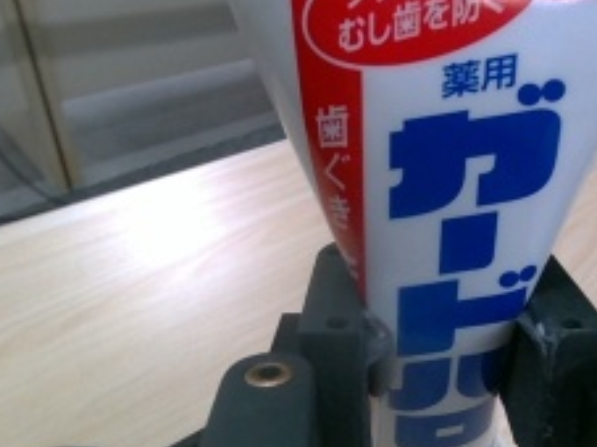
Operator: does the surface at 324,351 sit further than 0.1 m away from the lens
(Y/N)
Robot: N
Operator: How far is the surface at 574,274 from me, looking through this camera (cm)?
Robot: From the viewpoint of this photo, the surface at 574,274 is 37.3 cm away.
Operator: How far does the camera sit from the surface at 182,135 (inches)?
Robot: The surface at 182,135 appears at a camera distance of 62.8 in.
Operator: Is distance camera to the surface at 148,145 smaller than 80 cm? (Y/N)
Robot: N
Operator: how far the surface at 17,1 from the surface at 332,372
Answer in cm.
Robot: The direct distance between the surface at 17,1 and the surface at 332,372 works out to 131.8 cm.
